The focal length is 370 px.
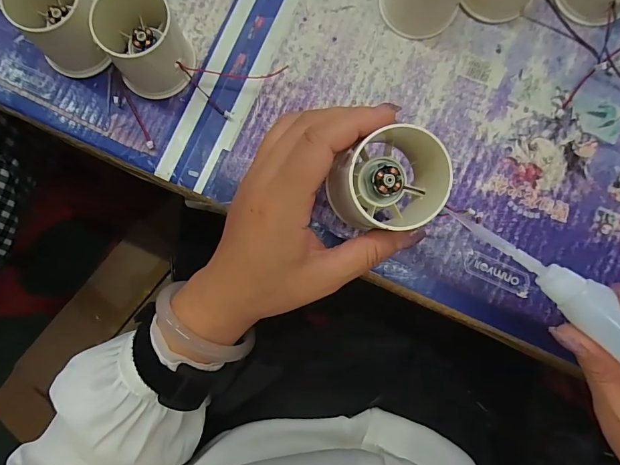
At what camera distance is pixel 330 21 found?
284 mm

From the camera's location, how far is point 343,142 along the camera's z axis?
0.597 feet

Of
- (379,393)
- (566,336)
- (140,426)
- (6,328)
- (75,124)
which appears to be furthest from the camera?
(6,328)

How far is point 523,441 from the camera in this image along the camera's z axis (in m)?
0.31

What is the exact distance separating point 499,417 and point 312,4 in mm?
364

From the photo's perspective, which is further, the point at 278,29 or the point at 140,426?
the point at 278,29

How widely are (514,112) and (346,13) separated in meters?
0.14

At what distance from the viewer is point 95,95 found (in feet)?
0.89

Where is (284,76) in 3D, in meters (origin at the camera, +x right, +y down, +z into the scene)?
(-0.020, -0.115, 0.278)

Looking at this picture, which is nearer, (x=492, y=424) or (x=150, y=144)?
(x=150, y=144)

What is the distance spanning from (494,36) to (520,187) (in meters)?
0.11

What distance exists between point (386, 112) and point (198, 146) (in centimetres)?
14.6

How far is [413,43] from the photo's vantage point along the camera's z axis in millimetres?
285

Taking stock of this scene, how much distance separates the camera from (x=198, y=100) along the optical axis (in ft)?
0.89

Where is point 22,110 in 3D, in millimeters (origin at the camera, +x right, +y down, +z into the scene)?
(-217, -92, 268)

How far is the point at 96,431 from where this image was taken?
0.715ft

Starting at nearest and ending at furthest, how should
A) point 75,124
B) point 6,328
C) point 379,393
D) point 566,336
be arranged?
1. point 566,336
2. point 75,124
3. point 379,393
4. point 6,328

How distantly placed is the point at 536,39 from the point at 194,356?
0.32m

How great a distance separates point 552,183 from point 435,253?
0.316 feet

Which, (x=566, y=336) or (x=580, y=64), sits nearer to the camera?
(x=566, y=336)

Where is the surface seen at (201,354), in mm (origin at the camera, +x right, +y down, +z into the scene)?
(-68, 77, 227)

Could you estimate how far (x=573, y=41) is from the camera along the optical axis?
0.942ft

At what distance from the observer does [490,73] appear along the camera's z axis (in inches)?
11.16
